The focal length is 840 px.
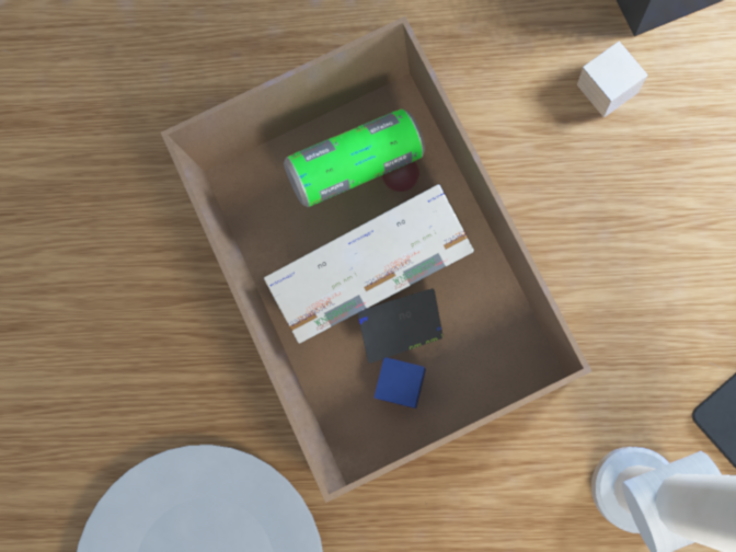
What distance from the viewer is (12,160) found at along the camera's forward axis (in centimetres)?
95.4

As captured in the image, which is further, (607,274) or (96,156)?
(96,156)

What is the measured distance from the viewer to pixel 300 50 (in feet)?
3.09

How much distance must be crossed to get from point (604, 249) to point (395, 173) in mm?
232

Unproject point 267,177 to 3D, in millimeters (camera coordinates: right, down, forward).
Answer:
(-109, -106, 915)

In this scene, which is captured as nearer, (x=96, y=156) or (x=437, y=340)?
(x=437, y=340)

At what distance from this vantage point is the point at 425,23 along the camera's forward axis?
36.67 inches

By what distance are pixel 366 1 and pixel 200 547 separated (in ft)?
2.01

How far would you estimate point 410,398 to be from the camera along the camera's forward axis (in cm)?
81.5

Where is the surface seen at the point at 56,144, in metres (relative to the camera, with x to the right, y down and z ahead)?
(-0.347, -0.147, 0.952)

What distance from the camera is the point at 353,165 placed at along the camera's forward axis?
0.81 meters

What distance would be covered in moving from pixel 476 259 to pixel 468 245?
0.334 feet

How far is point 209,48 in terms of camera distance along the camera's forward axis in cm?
95.3

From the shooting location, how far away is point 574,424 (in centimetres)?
83.6

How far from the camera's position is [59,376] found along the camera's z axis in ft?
2.96

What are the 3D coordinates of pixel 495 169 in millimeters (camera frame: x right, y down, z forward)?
(137, -115, 893)

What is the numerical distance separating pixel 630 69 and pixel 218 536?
24.95 inches

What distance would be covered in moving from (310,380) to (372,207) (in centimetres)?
19.5

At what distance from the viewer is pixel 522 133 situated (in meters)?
0.90

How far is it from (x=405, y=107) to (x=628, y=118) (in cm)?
24.0
